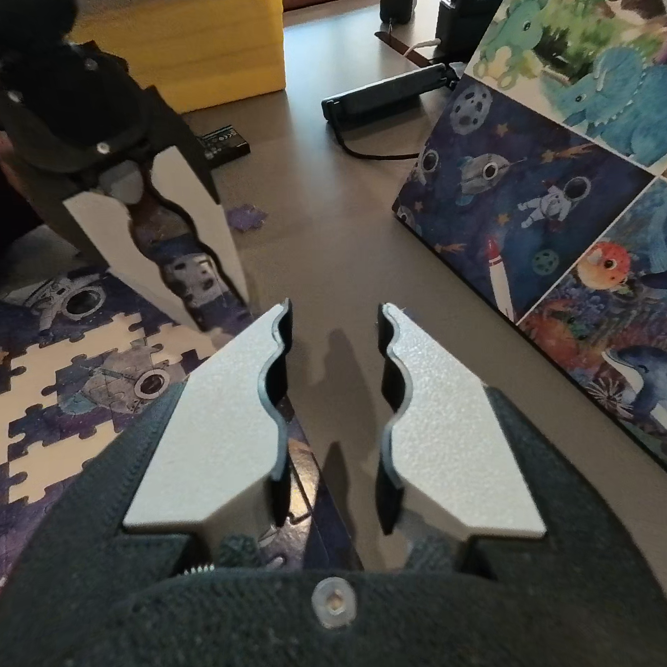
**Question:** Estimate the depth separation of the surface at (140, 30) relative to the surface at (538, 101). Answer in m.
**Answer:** 0.137

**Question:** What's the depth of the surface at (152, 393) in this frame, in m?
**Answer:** 0.253

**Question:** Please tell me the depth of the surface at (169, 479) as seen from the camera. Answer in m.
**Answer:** 0.070

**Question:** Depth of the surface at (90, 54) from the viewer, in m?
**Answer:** 0.206

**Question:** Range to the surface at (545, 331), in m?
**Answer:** 0.248

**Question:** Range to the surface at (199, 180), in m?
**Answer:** 0.234

